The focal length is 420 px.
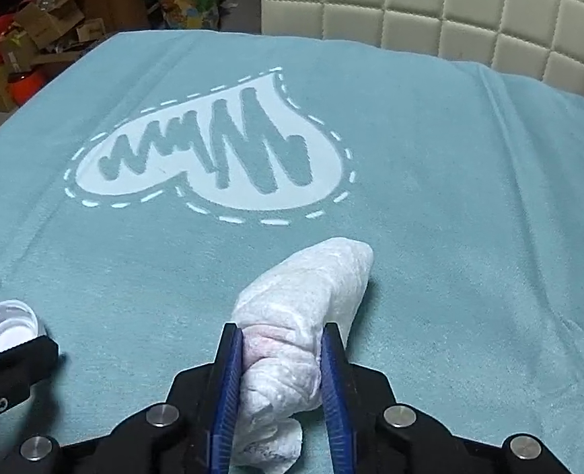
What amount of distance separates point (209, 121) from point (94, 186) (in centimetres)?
8.3

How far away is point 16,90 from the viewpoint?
68.73 inches

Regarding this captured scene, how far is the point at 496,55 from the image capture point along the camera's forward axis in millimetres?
380

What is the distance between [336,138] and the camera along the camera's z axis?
0.773 ft

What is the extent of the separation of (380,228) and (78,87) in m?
0.274

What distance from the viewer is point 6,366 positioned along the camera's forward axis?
112mm

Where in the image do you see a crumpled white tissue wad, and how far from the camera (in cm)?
(301, 321), 11.9 cm

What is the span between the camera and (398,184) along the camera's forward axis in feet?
0.684

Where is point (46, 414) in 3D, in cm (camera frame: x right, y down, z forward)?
(-9.4, 6.8, 12.8)

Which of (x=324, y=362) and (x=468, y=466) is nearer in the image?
(x=468, y=466)

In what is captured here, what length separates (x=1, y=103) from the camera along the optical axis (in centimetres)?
178.8

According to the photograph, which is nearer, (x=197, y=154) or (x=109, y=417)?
(x=109, y=417)

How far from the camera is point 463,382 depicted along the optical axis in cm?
13.8

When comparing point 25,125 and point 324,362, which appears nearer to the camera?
point 324,362

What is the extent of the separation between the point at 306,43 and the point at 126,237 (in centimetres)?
24.1

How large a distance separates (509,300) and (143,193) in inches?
7.28

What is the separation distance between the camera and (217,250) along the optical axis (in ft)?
0.596

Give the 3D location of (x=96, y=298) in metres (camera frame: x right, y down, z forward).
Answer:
(-0.084, 0.026, 0.164)
